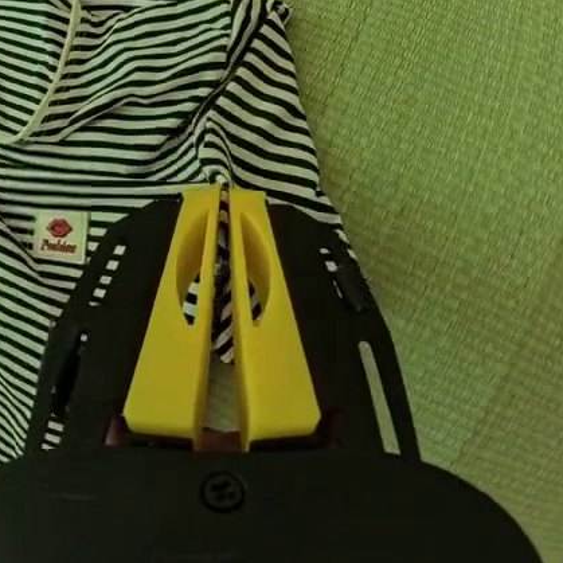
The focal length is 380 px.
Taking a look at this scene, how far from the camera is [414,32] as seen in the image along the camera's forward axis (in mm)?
228

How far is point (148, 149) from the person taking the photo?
0.798 feet

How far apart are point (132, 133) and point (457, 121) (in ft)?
0.773

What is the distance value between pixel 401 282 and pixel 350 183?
0.074 meters

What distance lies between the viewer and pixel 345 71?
234 mm

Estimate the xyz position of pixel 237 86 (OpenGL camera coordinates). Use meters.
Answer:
(-0.028, 0.130, -0.226)

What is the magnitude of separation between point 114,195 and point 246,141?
106 millimetres

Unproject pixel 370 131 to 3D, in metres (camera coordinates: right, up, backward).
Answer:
(0.063, 0.099, -0.238)

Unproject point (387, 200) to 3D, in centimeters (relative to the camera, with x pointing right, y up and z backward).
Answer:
(7.1, 5.1, -24.1)

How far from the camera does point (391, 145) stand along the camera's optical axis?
0.238 metres

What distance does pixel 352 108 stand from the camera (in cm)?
23.7

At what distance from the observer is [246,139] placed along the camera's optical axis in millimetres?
231

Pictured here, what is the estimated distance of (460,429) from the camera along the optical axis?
249mm

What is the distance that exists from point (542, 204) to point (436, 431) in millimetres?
172

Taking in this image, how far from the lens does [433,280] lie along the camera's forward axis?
24.4 centimetres

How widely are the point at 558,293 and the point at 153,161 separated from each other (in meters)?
0.308

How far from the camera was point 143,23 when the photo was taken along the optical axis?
0.232 meters

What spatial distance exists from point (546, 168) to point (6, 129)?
1.429 ft
